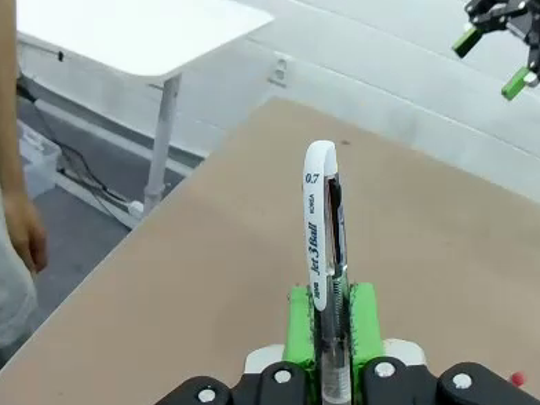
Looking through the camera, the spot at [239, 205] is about 21.4 in away.
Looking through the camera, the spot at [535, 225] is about 26.4 in away.
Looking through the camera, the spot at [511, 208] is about 27.3 in away.
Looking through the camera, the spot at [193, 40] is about 35.6 in away.
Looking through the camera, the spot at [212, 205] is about 20.9 in away.
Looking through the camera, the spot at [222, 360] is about 15.0 in away.
